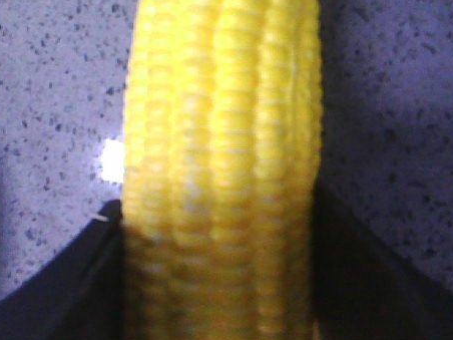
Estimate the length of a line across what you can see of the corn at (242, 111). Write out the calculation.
Actual size ≈ 4.3 cm
Edges: (125, 110), (321, 112)
Apparent size = √((321 - 125)² + (112 - 110)²) = 196 px
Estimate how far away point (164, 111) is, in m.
0.100
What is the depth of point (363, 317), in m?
0.068
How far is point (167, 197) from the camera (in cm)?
9.7
